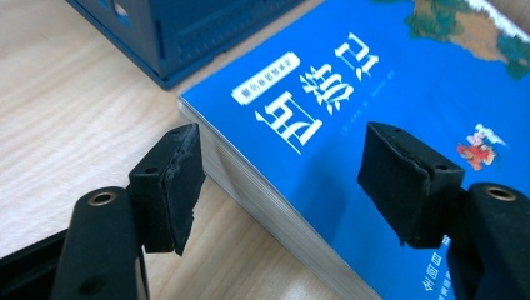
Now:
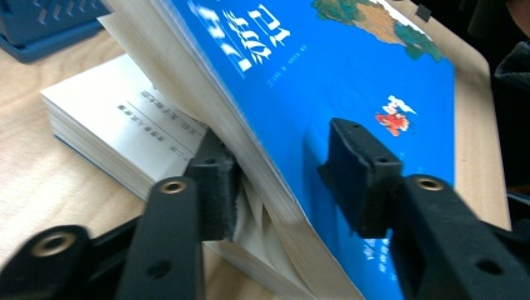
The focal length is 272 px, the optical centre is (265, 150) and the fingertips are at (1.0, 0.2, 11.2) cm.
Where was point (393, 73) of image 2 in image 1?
[487, 97]
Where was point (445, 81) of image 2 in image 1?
out of view
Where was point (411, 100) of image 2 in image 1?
[503, 130]
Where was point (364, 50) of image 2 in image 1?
[456, 73]
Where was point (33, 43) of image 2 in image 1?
[173, 75]
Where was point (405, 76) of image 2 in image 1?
[502, 100]
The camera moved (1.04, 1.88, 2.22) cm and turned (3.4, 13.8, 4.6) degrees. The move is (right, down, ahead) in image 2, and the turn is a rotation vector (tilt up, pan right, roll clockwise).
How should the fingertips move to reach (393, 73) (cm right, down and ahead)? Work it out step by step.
Match in image 1: (487, 97)
Lens distortion: small
With the camera's turn undone = (487, 97) rotated by (-3.4, -13.8, -4.6) degrees = (389, 107)
Shift in y = 107 - 73 = 34 px
Pixels from centre = 107 - 150 = -43 px
Depth = (focal length × move down - pixels from centre × move ahead) / shift = (272 × 1.88 - (-43) × 2.22) / 34 = (511.36 - (-95.46)) / 34 = 606.82 / 34 = 17.8 cm
Right of the camera = (x - centre x) × depth / focal length = (393 - 265) × 17.8 / 272 = 8.4 cm
Down from the camera = (y - centre y) × depth / focal length = (73 - 150) × 17.8 / 272 = -5.0 cm
Offset = (right, down, depth) - fingertips = (8.4, -5.0, 17.8) - (1.0, 0.2, 11.2) = (7.4, -5.2, 6.6) cm
Would closing now pinch that exact spot? no
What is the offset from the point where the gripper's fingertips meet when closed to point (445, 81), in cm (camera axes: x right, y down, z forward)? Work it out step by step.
Match in image 1: out of view, so can't triangulate
Estimated depth ≈ 21.6 cm
Right of the camera ≈ 14.5 cm
Down from the camera ≈ -5.5 cm
Offset = (right, down, depth) - fingertips = (14.5, -5.5, 21.6) - (1.0, 0.2, 11.2) = (13.5, -5.7, 10.4) cm
Would closing now pinch that exact spot? no
